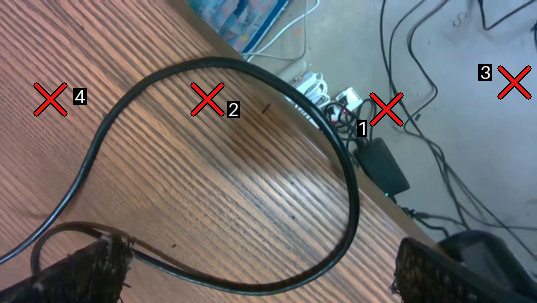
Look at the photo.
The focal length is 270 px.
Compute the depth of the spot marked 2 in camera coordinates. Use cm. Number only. 14.6
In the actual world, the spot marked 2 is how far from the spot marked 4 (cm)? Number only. 11.6
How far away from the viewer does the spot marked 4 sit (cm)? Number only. 17.9
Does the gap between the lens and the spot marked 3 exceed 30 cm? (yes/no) Yes.
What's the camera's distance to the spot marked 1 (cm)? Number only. 83.4
